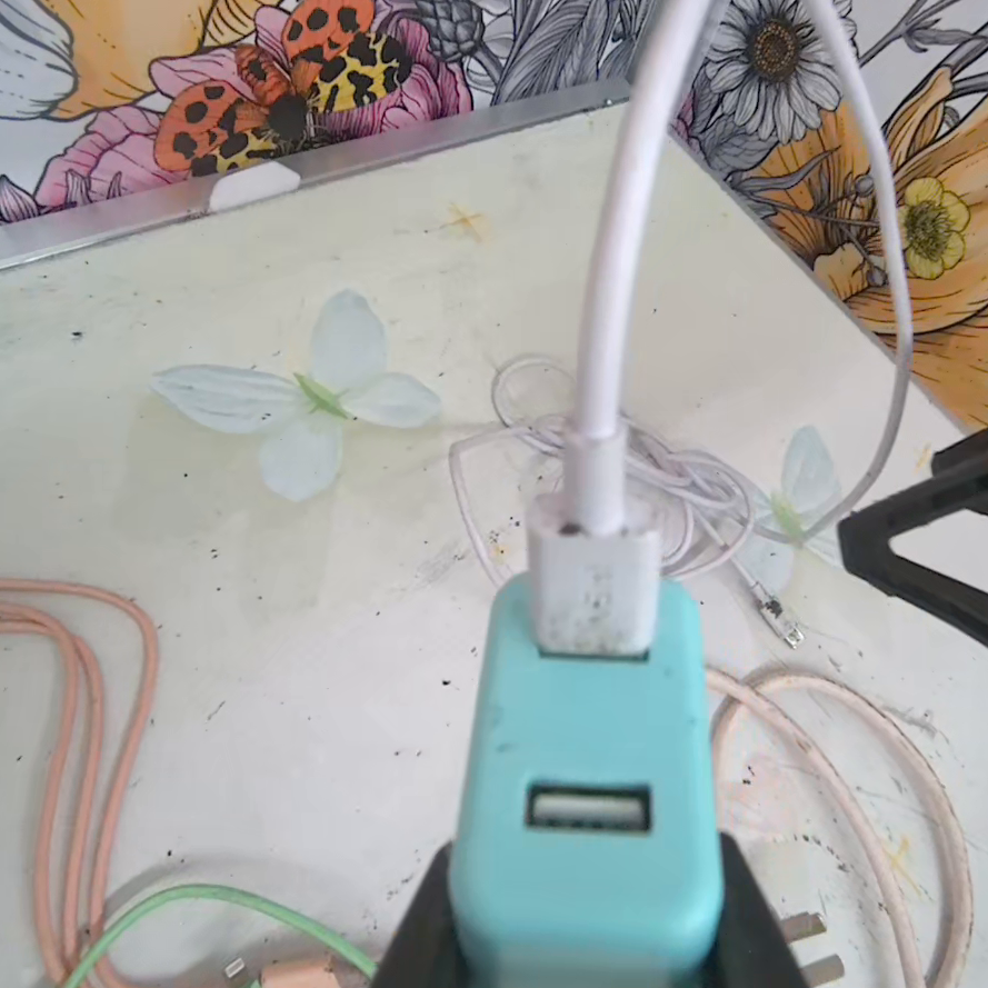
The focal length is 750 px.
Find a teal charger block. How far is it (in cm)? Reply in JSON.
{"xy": [585, 866], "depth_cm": 6.9}
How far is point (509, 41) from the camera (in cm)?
50.1
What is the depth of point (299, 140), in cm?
44.2
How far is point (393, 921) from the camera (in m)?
0.250
